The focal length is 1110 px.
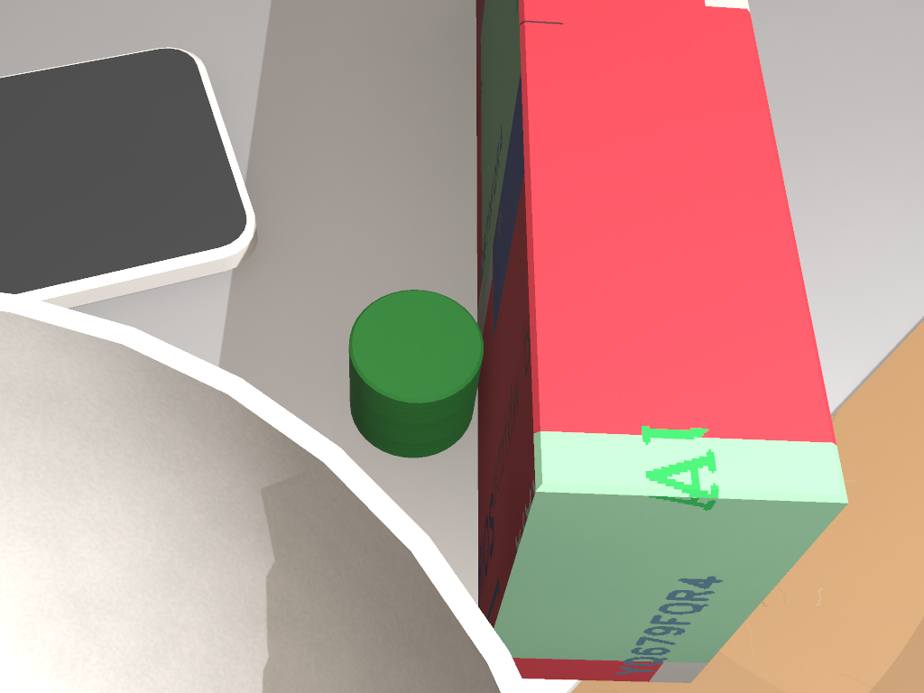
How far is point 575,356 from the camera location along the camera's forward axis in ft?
0.497

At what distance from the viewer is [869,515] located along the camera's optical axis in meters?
0.235

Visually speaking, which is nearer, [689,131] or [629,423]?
[629,423]

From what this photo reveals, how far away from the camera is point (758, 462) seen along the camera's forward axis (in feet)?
0.475

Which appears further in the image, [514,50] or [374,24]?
[374,24]

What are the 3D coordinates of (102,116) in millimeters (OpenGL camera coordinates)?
(-88, 56, -270)

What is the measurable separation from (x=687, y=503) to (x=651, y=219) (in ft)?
0.147

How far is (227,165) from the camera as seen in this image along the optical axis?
265 millimetres

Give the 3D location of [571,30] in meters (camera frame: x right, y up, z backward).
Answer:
(0.018, 0.053, -0.187)

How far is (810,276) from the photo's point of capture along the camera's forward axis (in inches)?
10.66

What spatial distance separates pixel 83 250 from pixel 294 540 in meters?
0.117

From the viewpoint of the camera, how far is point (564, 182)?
0.552 ft

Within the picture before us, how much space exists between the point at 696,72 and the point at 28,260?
15.1 cm

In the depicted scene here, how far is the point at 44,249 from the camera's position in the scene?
0.813 ft

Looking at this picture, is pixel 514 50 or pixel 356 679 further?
pixel 514 50

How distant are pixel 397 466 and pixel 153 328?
0.064m

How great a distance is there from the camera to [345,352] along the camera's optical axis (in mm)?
249
